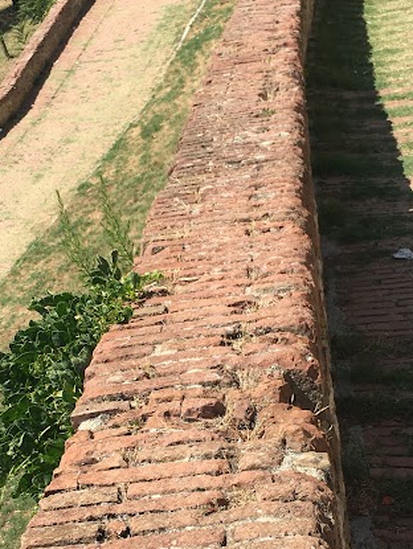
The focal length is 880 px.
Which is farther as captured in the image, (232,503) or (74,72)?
(74,72)

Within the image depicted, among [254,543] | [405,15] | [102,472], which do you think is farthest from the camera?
[405,15]

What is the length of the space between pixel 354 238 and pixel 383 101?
2201mm

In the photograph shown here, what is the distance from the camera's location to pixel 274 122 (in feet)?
18.4

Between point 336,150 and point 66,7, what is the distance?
41.7 feet

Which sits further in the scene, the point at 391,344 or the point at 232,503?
the point at 391,344

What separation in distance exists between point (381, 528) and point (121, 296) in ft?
5.28

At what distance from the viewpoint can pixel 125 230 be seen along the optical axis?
9630 mm

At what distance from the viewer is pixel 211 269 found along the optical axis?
161 inches

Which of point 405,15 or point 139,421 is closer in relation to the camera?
point 139,421

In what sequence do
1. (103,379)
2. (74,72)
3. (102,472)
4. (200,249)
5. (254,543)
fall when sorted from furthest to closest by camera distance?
(74,72) → (200,249) → (103,379) → (102,472) → (254,543)

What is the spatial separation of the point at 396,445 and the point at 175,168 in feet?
7.11

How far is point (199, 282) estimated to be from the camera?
4.00 meters

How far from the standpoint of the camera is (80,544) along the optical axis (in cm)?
261

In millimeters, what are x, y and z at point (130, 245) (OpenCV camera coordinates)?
(-663, -243, 7789)

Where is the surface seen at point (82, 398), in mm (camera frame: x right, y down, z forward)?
(-477, 479, 3367)

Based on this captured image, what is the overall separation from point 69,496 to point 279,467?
696mm

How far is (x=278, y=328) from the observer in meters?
3.48

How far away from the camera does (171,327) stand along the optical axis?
12.1 feet

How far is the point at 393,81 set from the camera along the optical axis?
7.99 metres

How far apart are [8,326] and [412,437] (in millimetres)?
6317

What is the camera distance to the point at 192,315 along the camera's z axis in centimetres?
373

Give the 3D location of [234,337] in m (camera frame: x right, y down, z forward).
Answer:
(0.11, 0.25, 3.48)
